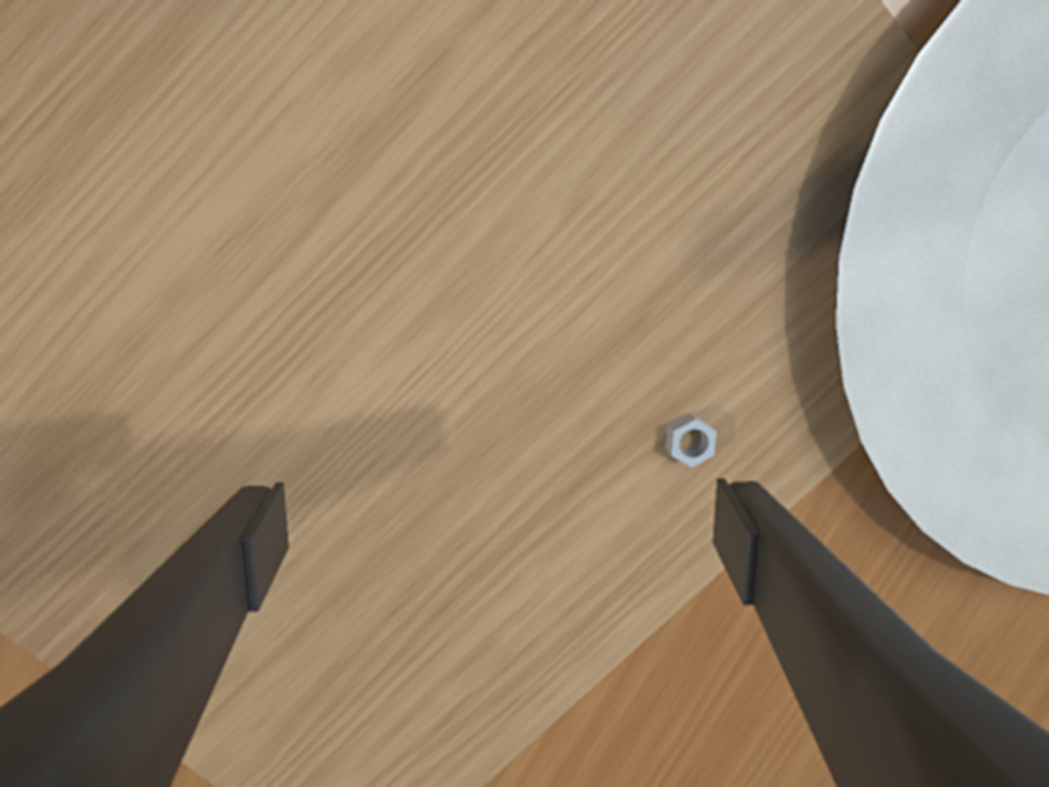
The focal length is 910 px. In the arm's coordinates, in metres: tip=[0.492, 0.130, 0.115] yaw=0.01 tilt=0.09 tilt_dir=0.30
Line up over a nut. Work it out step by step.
Nut: at (700, 450)
Spot straight below the gripper: (470, 380)
Offset right in the picture: about 0.068 m
Offset up in the picture: about -0.022 m
Picture right, in the arm's axes = (cos(yaw), sin(yaw)) = (cos(0.01), sin(0.01)) = (1.000, 0.010)
Picture up, in the arm's axes = (-sin(yaw), cos(yaw)) = (-0.010, 1.000)
Move = offset right * picture right + offset up * picture up = 0.068 * (1.000, 0.010) + (-0.022) * (-0.010, 1.000) = (0.068, -0.021) m
Target = tip + move = (0.492, 0.130) + (0.068, -0.021) = (0.560, 0.109) m
Distance to move = sqrt(0.068^2 + (-0.021)^2) = 0.071 m
Lined up already (within 0.02 m)? 0.071 >= 0.02, so no
